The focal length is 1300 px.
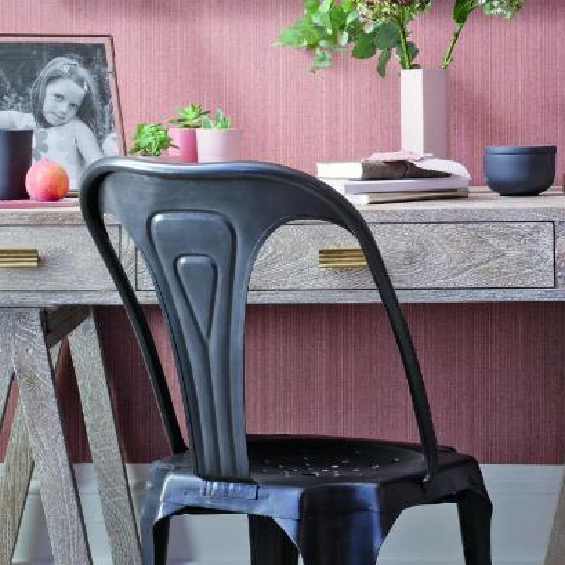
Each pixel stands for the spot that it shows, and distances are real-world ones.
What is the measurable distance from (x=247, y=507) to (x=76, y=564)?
1.22 ft

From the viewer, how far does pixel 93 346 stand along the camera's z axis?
6.97 ft

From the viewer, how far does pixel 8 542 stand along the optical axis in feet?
7.35

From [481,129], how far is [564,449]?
0.59 metres

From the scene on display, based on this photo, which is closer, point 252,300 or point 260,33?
point 252,300

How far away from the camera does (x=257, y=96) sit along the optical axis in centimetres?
230

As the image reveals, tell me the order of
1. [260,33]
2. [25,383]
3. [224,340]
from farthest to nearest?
[260,33] > [25,383] > [224,340]

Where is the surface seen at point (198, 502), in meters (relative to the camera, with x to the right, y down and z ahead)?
(-0.11, 0.28, 1.66)

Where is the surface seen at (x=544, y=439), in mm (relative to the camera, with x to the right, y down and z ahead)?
(466, 279, 2299)

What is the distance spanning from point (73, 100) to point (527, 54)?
0.79 meters

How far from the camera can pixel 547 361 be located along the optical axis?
7.52 feet

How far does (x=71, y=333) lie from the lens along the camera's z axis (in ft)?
7.04

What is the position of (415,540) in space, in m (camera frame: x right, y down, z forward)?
(0.23, 0.46, 2.31)

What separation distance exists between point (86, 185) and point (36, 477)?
0.92 metres

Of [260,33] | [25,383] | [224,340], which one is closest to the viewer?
[224,340]

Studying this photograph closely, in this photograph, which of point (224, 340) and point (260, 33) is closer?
point (224, 340)

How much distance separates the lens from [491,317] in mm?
2297

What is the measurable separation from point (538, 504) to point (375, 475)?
726 millimetres

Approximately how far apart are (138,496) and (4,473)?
248mm

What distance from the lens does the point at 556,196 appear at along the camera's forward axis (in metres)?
1.94

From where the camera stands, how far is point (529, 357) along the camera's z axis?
7.52 ft

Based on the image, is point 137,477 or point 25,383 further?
point 137,477

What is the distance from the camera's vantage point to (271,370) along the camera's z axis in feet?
7.63
